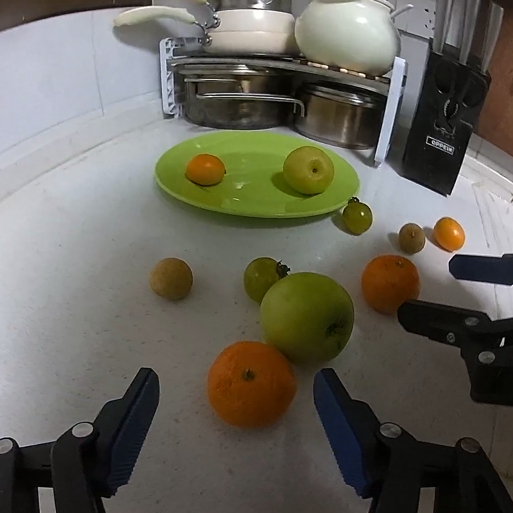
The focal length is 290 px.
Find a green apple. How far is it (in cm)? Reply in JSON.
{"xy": [306, 310], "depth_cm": 13.4}
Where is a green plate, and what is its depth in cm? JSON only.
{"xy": [253, 188], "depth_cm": 28.3}
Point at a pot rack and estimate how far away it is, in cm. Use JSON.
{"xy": [177, 52], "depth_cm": 38.4}
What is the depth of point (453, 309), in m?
0.113
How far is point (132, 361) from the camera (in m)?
0.162
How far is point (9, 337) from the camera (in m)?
0.166
